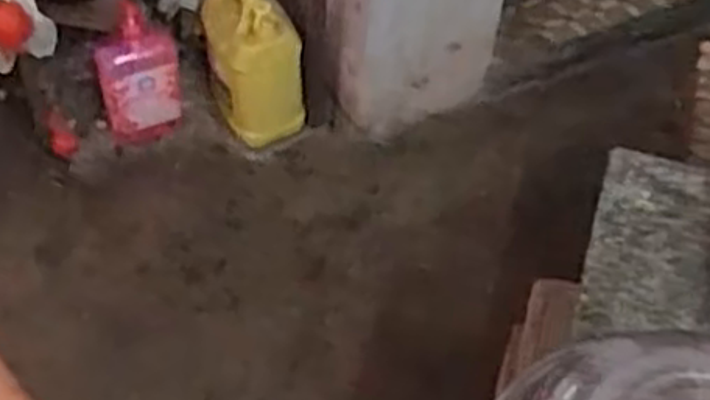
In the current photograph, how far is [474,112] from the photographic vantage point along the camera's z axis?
6.770 feet

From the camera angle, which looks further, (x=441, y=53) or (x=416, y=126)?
(x=416, y=126)

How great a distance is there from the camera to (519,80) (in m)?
2.11

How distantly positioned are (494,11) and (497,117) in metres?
0.37

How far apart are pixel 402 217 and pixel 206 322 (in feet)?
1.26

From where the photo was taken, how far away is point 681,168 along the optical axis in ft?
2.94

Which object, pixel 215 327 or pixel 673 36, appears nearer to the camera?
pixel 215 327

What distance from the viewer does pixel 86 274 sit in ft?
5.81

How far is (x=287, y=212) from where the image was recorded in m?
1.88

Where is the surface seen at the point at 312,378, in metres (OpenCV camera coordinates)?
(-0.067, 0.281, 1.661)

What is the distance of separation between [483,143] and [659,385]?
1452mm

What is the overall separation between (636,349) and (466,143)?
1.42 m

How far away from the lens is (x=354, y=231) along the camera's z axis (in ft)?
6.02

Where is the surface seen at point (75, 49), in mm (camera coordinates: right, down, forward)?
(-550, -297, 2046)

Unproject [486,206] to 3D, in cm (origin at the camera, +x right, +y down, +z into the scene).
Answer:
(22.7, 1.1, 183.8)

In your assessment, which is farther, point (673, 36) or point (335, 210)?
point (673, 36)

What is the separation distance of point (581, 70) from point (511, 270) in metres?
0.54

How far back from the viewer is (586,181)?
1.90 m

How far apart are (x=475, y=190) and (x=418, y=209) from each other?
4.45 inches

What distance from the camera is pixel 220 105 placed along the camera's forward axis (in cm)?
200.2

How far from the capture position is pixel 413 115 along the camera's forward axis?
1.96 meters
